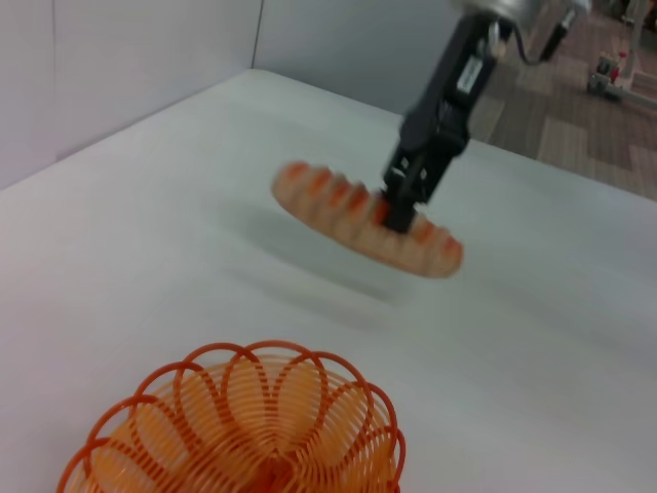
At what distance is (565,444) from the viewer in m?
0.39

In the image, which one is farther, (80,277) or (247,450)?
(80,277)

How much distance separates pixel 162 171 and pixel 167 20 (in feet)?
0.53

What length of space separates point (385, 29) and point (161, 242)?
0.46 meters

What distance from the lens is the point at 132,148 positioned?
22.97 inches

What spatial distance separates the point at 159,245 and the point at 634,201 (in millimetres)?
546

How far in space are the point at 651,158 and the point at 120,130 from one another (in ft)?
8.84

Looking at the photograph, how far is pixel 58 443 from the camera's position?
315 millimetres

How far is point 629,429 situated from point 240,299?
0.27 m

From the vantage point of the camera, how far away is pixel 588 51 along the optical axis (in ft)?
14.09

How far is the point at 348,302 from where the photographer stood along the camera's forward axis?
1.501ft

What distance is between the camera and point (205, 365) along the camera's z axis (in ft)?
1.24

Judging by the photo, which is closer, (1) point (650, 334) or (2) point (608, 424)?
(2) point (608, 424)

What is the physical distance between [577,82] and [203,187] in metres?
3.48

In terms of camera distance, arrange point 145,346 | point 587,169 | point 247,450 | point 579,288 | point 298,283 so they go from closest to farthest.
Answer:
point 247,450 → point 145,346 → point 298,283 → point 579,288 → point 587,169

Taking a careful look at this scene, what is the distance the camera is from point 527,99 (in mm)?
3111

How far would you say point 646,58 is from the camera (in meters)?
4.09

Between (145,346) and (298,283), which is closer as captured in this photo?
(145,346)

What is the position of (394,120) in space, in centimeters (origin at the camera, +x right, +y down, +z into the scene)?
(9.1, -16.2, 78.5)

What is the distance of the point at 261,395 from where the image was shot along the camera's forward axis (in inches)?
12.97

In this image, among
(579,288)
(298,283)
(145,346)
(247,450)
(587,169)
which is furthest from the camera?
(587,169)

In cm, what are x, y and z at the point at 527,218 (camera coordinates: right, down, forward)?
(20.7, -3.1, 63.5)

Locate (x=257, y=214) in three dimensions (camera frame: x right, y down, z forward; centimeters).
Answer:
(-5.5, -3.0, 53.3)
